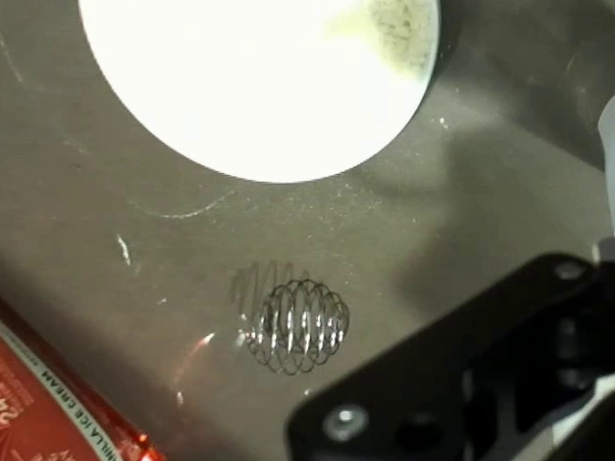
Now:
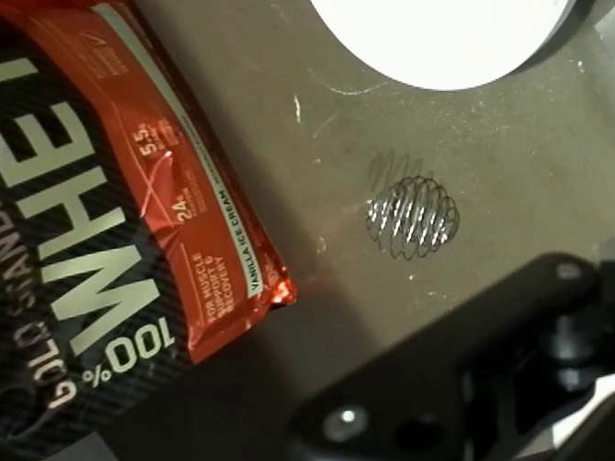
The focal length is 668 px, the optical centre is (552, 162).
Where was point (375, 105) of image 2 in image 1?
[223, 219]
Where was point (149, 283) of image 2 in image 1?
out of view
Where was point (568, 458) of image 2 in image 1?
on the gripper
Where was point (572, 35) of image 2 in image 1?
[429, 94]
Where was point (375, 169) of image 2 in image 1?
[238, 288]
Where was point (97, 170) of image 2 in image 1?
out of view
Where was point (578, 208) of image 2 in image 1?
[472, 261]
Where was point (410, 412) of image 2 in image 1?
on the gripper
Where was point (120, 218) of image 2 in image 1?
out of view
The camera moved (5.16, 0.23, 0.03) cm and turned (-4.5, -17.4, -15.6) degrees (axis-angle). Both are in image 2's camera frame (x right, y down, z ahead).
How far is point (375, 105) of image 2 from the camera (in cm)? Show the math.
In image 1: (223, 219)
Lens distortion: small
With the camera's turn undone = (223, 219) rotated by (4.5, 17.4, 15.6) degrees = (450, 108)
Parallax in x = 450 - 375 = 75 px
Pixels from centre = 450 - 552 = -102 px
Depth = (focal length · move right - pixels from centre · move ahead) / parallax = (668 · 5.16 - (-102) · 0.03) / 75 = (3446.88 - (-3.06)) / 75 = 3449.94 / 75 = 46.0 cm
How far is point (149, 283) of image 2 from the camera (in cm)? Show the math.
In image 1: out of view, so can't triangulate
Estimated depth ≈ 43.6 cm
